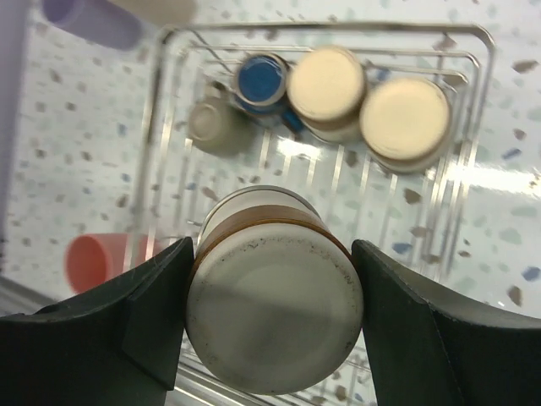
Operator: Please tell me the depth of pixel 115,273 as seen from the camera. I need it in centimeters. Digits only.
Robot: 38.6
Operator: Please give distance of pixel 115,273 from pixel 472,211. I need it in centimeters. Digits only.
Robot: 39.8
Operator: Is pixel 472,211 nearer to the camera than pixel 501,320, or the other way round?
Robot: pixel 501,320
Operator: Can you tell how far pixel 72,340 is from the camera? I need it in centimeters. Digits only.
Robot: 6.0
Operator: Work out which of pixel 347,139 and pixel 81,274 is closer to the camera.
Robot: pixel 347,139
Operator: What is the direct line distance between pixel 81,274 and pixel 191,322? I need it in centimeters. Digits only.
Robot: 37.2
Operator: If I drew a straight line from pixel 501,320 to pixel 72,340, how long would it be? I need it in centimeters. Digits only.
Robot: 7.8
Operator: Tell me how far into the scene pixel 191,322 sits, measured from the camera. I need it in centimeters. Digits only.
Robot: 11.5
